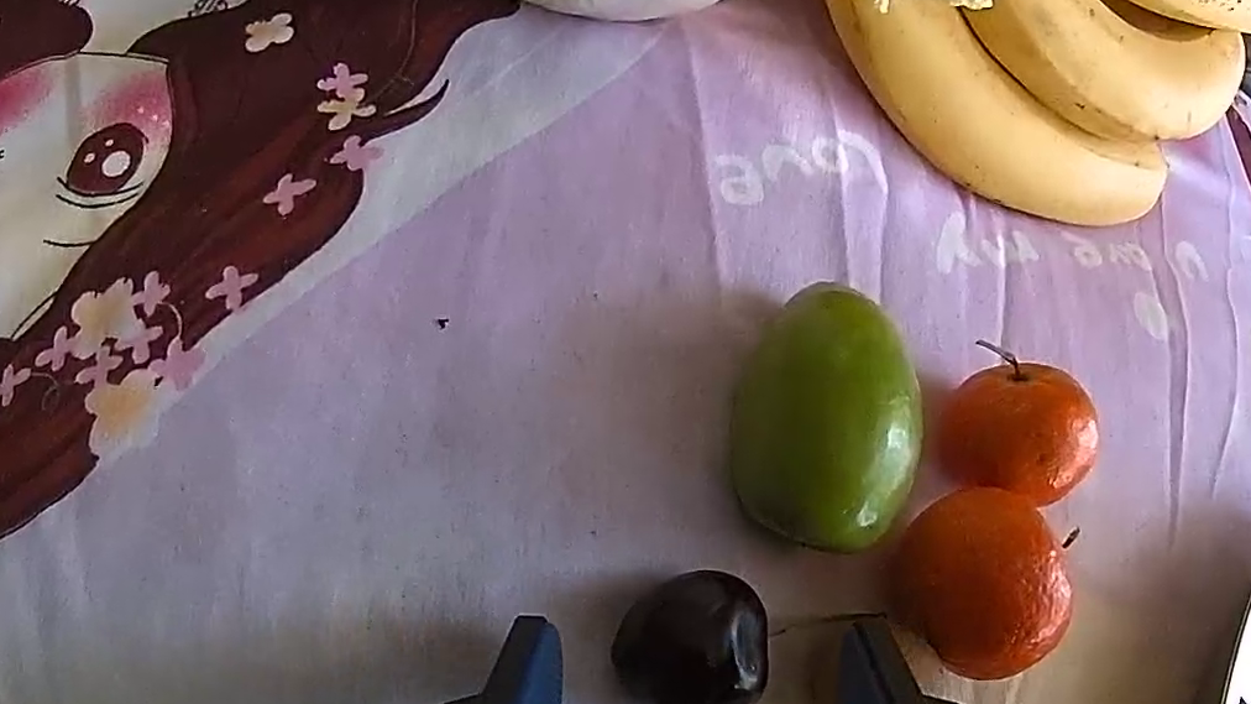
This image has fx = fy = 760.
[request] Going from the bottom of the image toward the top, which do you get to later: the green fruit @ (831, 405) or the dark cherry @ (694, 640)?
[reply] The green fruit
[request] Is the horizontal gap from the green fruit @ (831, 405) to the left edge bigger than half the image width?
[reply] Yes
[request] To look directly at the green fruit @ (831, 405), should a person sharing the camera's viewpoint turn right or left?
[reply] Right
